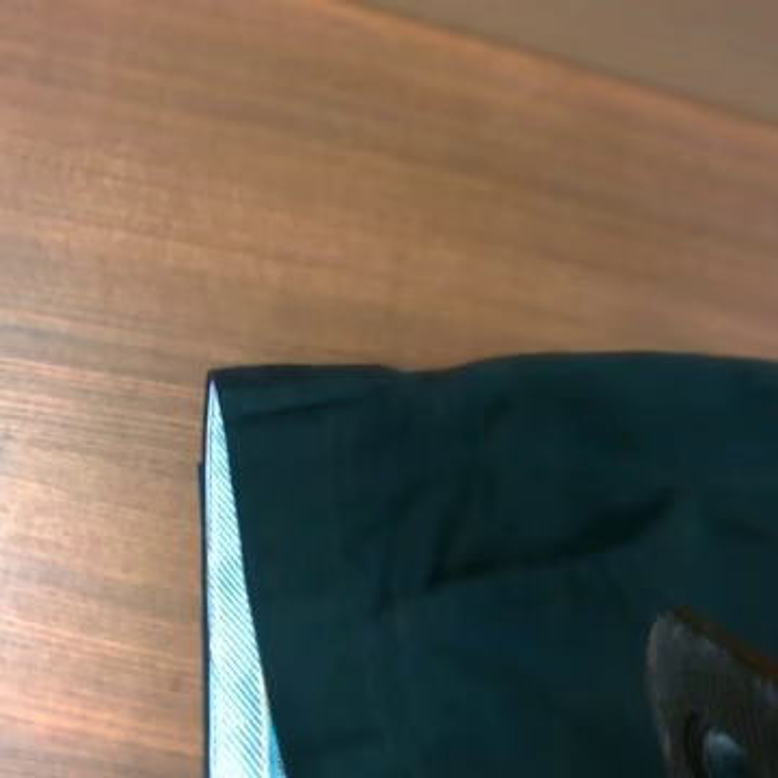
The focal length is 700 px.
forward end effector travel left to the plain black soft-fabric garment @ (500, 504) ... 172 millimeters.
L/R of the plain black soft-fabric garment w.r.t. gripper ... Right.
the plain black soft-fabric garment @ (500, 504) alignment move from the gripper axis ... Right: 79 millimeters, down: 100 millimeters.
